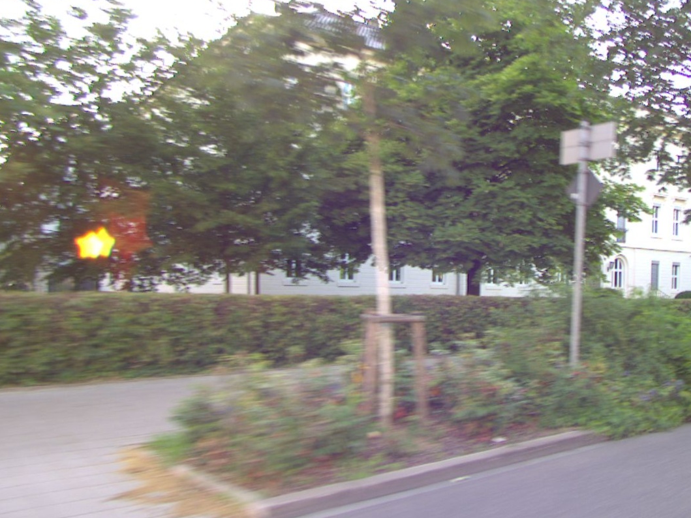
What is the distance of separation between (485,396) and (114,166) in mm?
12218

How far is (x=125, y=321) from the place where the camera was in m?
10.1

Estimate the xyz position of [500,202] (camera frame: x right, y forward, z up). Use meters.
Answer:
(4.13, 17.00, 1.44)

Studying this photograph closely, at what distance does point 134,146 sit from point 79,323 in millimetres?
7167

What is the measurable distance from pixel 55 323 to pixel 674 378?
8.56 meters

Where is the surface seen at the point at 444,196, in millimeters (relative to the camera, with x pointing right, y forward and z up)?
(2813, 18290, 1698)

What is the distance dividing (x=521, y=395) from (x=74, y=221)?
1447cm

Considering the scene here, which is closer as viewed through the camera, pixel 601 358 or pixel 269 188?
pixel 601 358

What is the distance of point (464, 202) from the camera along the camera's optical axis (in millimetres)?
17789

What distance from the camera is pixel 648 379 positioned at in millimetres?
7762

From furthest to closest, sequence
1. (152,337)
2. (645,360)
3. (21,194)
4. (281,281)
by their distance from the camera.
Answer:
1. (281,281)
2. (21,194)
3. (152,337)
4. (645,360)

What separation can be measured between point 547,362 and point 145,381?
5.89 m

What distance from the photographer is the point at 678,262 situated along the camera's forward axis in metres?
47.2

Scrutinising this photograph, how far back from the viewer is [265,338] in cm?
1162

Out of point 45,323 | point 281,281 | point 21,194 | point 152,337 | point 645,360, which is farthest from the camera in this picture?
point 281,281

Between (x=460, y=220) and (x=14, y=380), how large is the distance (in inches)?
458

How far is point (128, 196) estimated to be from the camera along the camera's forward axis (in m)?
16.1

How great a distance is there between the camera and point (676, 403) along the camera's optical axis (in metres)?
7.72

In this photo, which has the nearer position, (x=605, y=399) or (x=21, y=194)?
(x=605, y=399)

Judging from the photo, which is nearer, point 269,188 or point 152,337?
point 152,337

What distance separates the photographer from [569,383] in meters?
7.46

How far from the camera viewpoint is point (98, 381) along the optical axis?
970 centimetres

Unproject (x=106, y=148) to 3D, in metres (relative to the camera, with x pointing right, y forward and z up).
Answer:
(-6.21, 17.69, 2.75)
